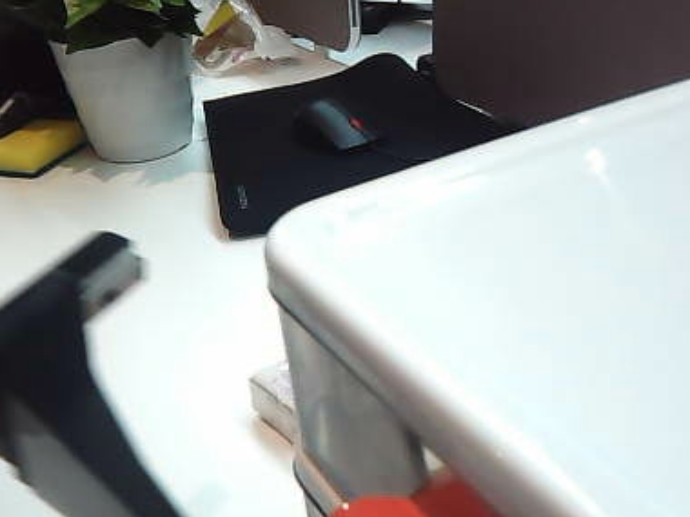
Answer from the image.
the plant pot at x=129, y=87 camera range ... 89.3 centimeters.
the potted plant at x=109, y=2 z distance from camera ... 82.2 centimeters.
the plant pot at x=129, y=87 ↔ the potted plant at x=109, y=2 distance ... 9.4 centimeters.
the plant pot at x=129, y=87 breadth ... 13.3 centimeters.
